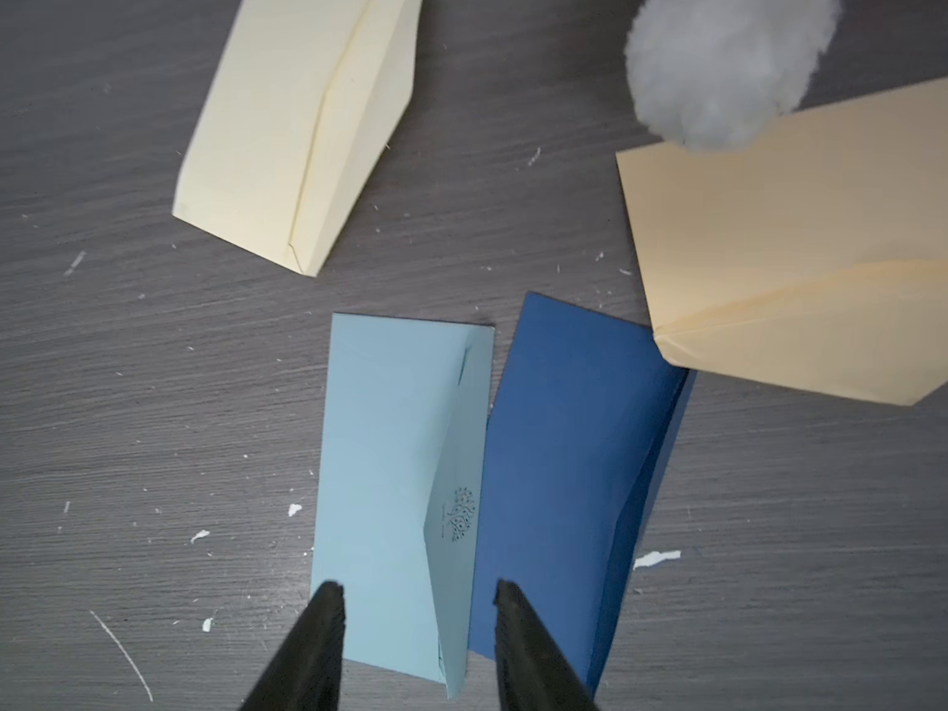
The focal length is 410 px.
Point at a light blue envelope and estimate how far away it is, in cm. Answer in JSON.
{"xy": [409, 370], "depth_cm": 27.1}
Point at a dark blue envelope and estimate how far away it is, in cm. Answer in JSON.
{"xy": [590, 404], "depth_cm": 25.3}
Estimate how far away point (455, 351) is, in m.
0.27
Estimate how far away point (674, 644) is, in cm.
25.1
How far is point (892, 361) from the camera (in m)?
0.22
